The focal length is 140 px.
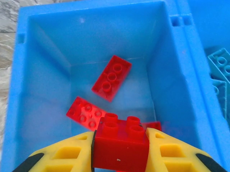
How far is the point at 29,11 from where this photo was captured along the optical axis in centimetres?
13.5

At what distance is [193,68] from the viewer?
11.2cm

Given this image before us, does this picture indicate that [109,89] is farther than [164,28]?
Yes

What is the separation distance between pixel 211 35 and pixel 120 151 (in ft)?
0.656

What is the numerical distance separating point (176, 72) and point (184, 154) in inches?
3.09

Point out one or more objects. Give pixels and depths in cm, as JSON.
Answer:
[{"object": "bin", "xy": [172, 71], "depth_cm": 13.0}, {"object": "red brick", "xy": [120, 137], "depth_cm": 7.5}]

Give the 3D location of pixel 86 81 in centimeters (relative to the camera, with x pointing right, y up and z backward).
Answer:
(-4.9, 0.8, -22.6)

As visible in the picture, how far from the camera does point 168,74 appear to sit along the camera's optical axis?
0.461 feet

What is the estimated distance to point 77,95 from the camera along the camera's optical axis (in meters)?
0.220

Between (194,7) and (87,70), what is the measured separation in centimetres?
16.3

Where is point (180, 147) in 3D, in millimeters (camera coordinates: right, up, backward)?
(30, -29, -66)

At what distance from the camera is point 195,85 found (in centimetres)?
10.8

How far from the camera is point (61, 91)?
192 mm

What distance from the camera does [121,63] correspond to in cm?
20.9

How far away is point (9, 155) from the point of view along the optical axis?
0.098m

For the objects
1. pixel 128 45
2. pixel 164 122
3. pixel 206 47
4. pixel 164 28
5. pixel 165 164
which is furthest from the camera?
pixel 206 47

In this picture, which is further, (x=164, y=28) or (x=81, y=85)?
(x=81, y=85)

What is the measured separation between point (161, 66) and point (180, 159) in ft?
0.376
